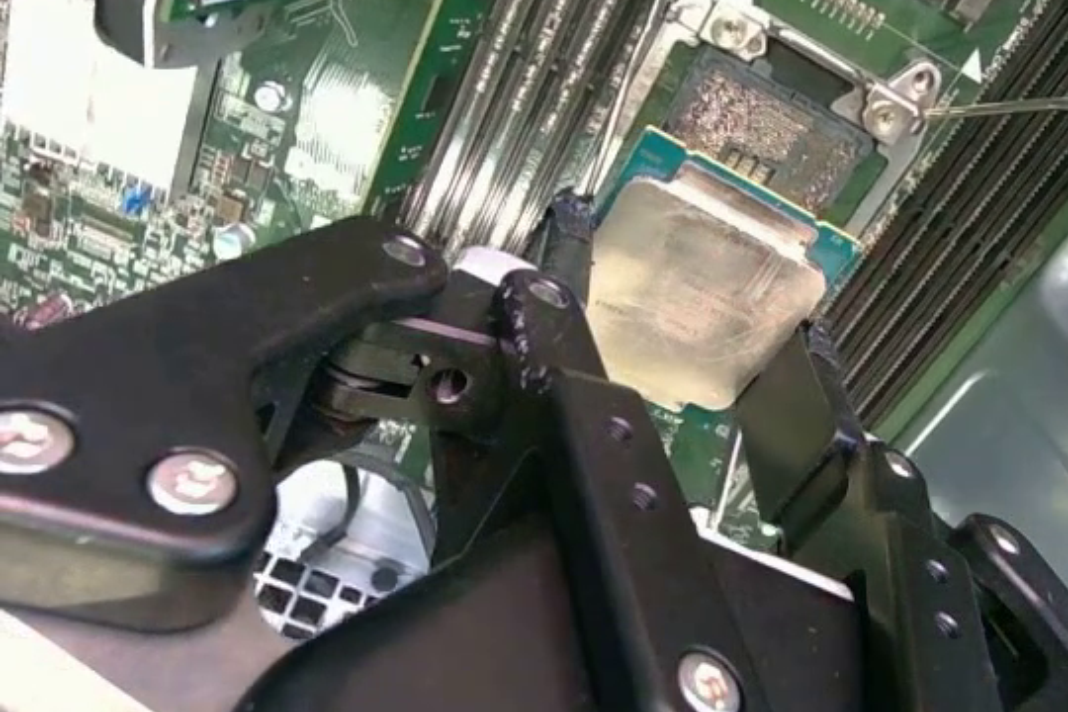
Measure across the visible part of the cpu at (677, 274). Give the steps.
Real span ≈ 4.3 cm
Endpoints: (594, 225), (784, 339)
Apparent span = √((784 - 594)² + (339 - 225)²) = 222 px
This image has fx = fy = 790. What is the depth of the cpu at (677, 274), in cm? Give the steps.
Distance from the camera = focal length × real span / apparent span = 790 × 4.3 / 222 = 15.3 cm
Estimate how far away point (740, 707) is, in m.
0.062
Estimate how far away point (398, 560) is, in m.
0.308
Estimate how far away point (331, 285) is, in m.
0.090
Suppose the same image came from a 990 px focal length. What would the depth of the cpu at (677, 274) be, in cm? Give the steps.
Distance from the camera = focal length × real span / apparent span = 990 × 4.3 / 222 = 19.2 cm
